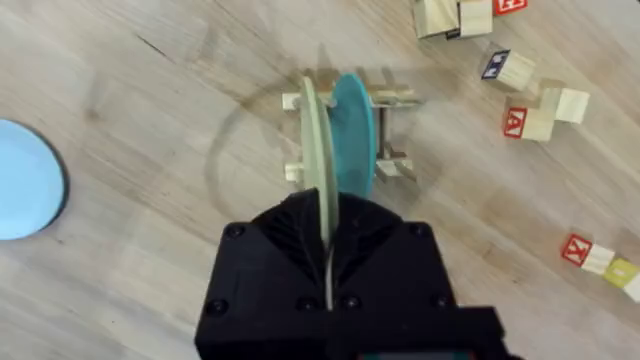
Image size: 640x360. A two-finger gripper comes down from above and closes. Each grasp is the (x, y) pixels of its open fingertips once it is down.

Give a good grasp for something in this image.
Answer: [[566, 271], [593, 229]]

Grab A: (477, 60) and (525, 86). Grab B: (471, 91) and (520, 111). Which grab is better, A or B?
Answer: A

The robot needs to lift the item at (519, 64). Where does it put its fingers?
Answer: [[487, 104], [517, 39]]

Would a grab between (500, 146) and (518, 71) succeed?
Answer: No

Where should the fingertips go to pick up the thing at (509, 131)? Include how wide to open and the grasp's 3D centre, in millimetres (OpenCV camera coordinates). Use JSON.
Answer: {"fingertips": [[531, 150], [549, 75]], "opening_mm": 77, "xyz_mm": [222, -63, 377]}

